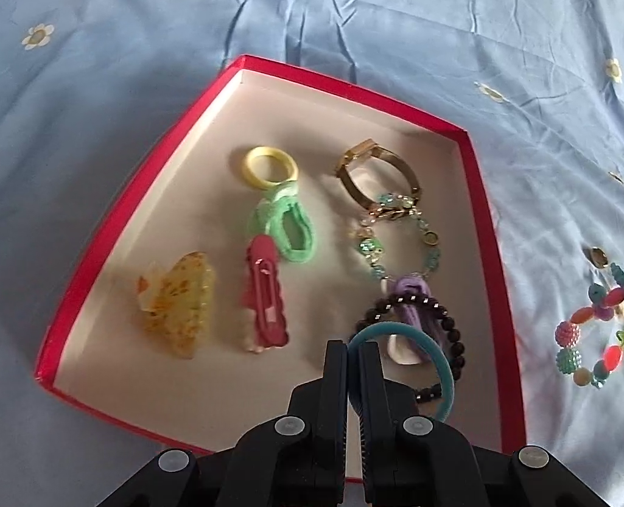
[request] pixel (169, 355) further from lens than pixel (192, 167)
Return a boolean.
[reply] false
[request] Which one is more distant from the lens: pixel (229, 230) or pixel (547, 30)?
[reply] Ranking pixel (229, 230) and pixel (547, 30) by depth, the farther comes out as pixel (547, 30).
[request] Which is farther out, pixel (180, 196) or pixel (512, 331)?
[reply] Between pixel (180, 196) and pixel (512, 331), the greater distance from the camera belongs to pixel (180, 196).
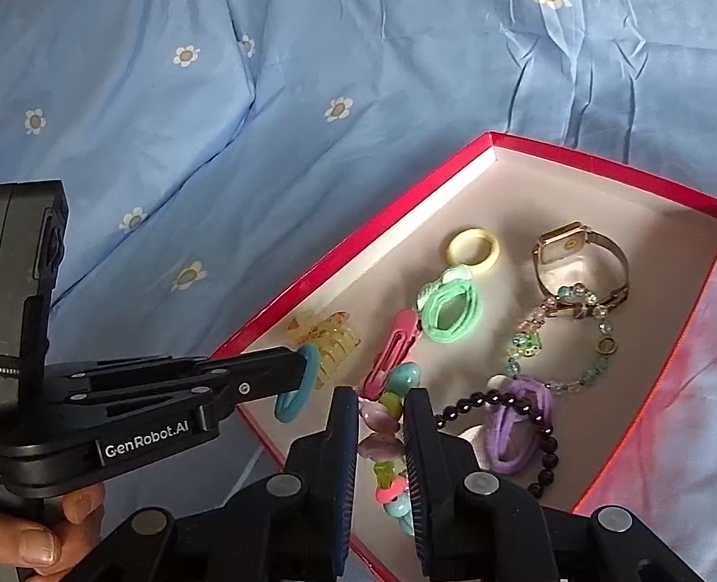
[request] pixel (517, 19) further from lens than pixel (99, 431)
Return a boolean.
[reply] true
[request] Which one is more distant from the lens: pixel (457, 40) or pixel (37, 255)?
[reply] Ranking pixel (457, 40) and pixel (37, 255) by depth, the farther comes out as pixel (457, 40).
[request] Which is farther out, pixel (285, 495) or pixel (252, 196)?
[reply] Between pixel (285, 495) and pixel (252, 196), the greater distance from the camera belongs to pixel (252, 196).
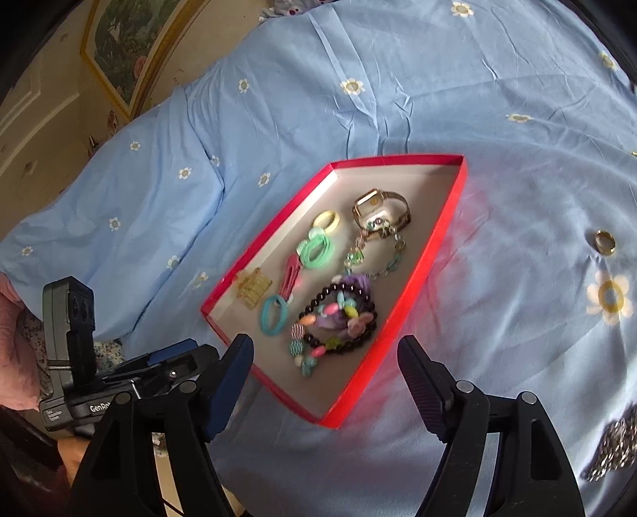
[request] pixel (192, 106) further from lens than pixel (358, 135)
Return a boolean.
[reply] true
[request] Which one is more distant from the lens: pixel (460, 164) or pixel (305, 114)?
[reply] Ranking pixel (460, 164) and pixel (305, 114) by depth, the farther comes out as pixel (305, 114).
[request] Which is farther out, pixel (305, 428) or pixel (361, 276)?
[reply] Between pixel (305, 428) and pixel (361, 276), the greater distance from the camera belongs to pixel (361, 276).
